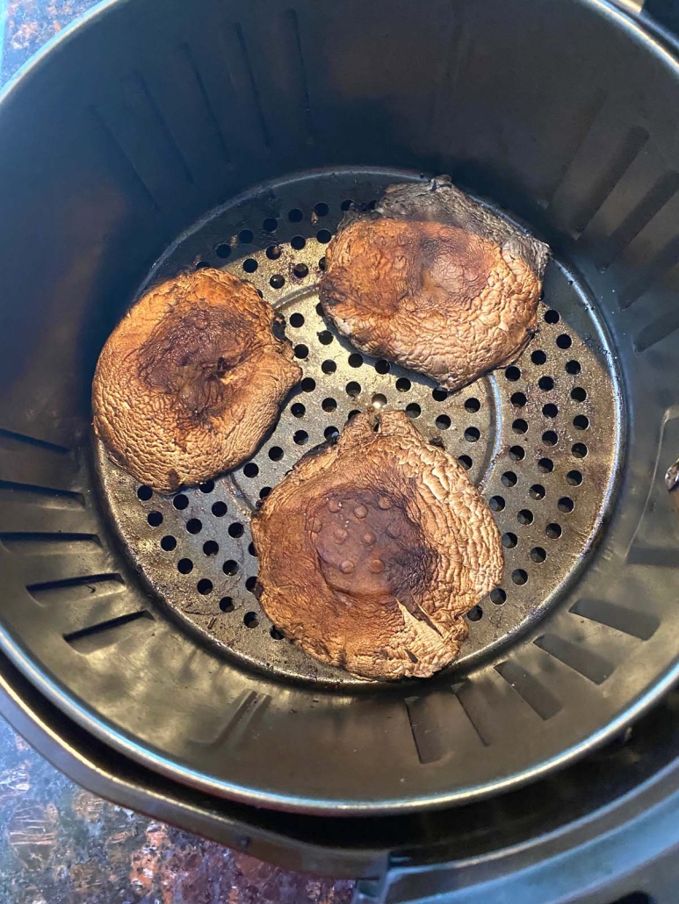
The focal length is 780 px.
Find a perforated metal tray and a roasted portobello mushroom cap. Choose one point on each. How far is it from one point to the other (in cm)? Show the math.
Perforated metal tray: pixel (481, 423), depth ≈ 28.8 cm
Roasted portobello mushroom cap: pixel (377, 551), depth ≈ 25.6 cm
Gap across the image ≈ 5.9 cm
Depth gap = 28.8 − 25.6 = 3.2 cm
Straight-line distance = √(gap across the image² + depth gap²) = √(5.9² + 3.2²) = 6.7 cm
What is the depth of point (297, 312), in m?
0.296
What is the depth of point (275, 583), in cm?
26.6
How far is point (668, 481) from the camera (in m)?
0.258
